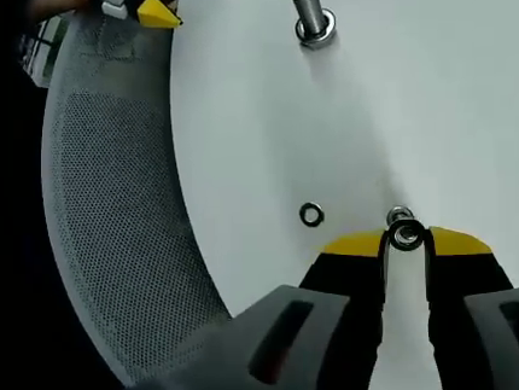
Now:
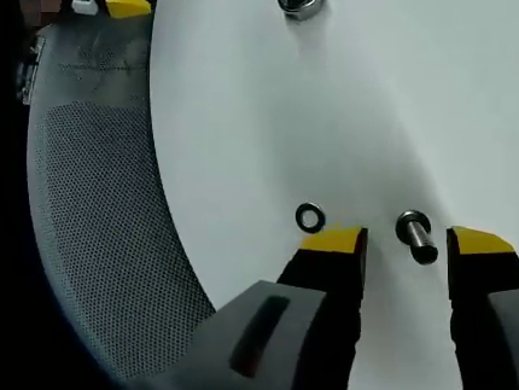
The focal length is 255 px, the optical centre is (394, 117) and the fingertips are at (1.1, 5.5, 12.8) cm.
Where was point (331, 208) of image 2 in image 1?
[329, 207]
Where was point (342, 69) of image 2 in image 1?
[346, 96]
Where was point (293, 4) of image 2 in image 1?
[309, 36]
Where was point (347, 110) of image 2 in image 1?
[347, 130]
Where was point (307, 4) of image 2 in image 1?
[320, 38]
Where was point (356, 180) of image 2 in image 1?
[352, 186]
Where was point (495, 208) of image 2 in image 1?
[472, 216]
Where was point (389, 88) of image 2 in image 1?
[384, 115]
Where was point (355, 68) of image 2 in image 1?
[357, 96]
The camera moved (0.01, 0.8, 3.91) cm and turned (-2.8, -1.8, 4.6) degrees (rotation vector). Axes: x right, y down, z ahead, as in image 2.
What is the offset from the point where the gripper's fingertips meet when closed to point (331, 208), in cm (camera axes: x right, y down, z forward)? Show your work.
In image 1: (329, 207)
Lens distortion: small
Corrected for the turn = (329, 207) rotated by (2.8, 1.8, -4.6) degrees = (345, 197)
Shift in x = 345 - 331 = 14 px
Pixels from centre = 345 - 394 = -49 px
Depth = (focal length * move right - pixels from centre * move ahead) / shift = (255 * 0.01 - (-49) * 3.91) / 14 = (2.55 - (-191.59)) / 14 = 194.14 / 14 = 13.9 cm
Right of the camera ~ -3.7 cm
Down from the camera ~ 5.3 cm
Offset = (right, down, depth) - fingertips = (-3.7, 5.3, 13.9) - (1.1, 5.5, 12.8) = (-4.8, -0.2, 1.1) cm
Would the fingertips close on that exact spot? maybe
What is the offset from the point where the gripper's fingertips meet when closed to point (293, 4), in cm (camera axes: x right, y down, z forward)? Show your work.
In image 1: (309, 36)
Lens distortion: too large to triangulate
Estimated depth ~ 16.1 cm
Right of the camera ~ -7.3 cm
Down from the camera ~ -8.2 cm
Offset = (right, down, depth) - fingertips = (-7.3, -8.2, 16.1) - (1.1, 5.5, 12.8) = (-8.4, -13.7, 3.3) cm
Would the fingertips close on that exact spot? no
